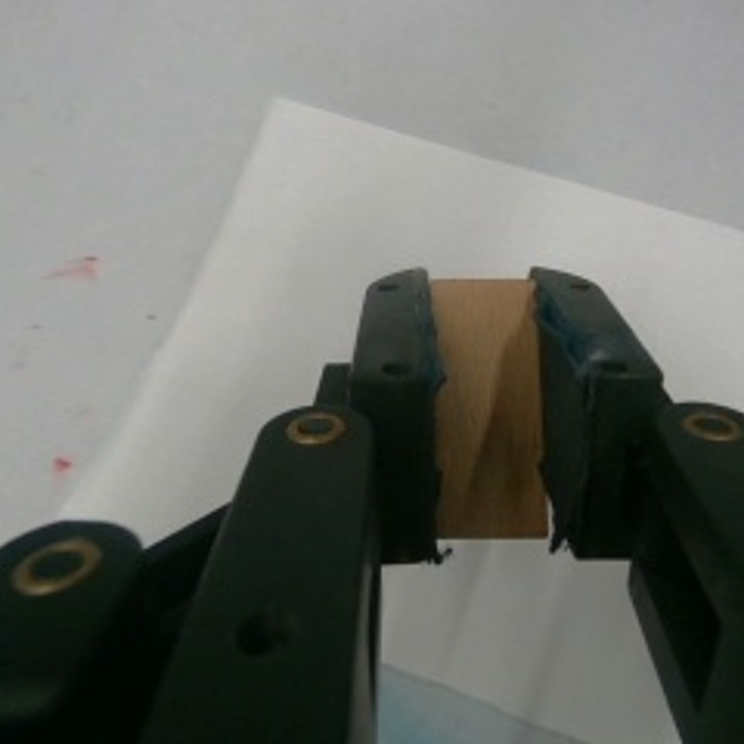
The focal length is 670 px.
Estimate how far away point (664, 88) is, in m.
0.141
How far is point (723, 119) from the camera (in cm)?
13.9
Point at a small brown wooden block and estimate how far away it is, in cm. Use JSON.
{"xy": [485, 404], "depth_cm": 9.8}
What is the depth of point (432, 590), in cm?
12.8
